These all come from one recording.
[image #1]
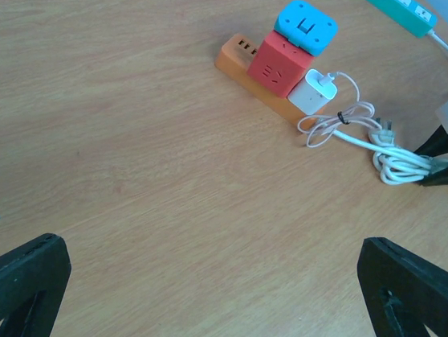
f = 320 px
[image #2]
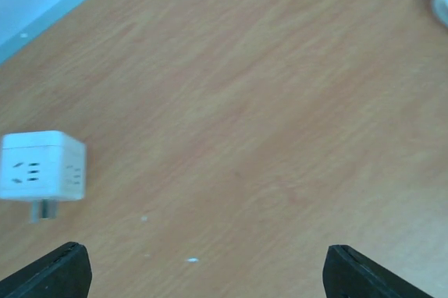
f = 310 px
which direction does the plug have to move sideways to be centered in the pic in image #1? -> Left
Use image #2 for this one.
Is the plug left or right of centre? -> Left
